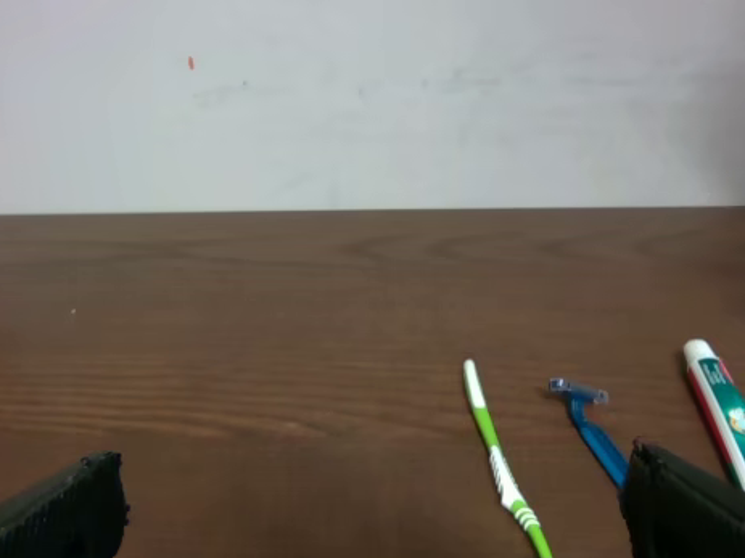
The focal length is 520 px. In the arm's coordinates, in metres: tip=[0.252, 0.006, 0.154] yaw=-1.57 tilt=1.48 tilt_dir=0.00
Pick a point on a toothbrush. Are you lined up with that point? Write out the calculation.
Toothbrush: pixel (502, 473)
Spot straight below the gripper: below the image
Error right in the image: about 0.076 m
Error up in the image: about 0.128 m
Image right, in the arm's axes = (cos(yaw), sin(yaw)) = (cos(-1.57), sin(-1.57)) = (0.001, -1.000)
Image up, in the arm's axes = (-sin(yaw), cos(yaw)) = (1.000, 0.001)
Move = error right * image right + error up * image up = 0.076 * (0.001, -1.000) + 0.128 * (1.000, 0.001) = (0.128, -0.076) m
Target = tip + move = (0.252, 0.006) + (0.128, -0.076) = (0.380, -0.070) m
Distance to move = sqrt(0.128^2 + (-0.076)^2) = 0.149 m
Lined up (within 0.02 m)? 0.149 >= 0.02, so no
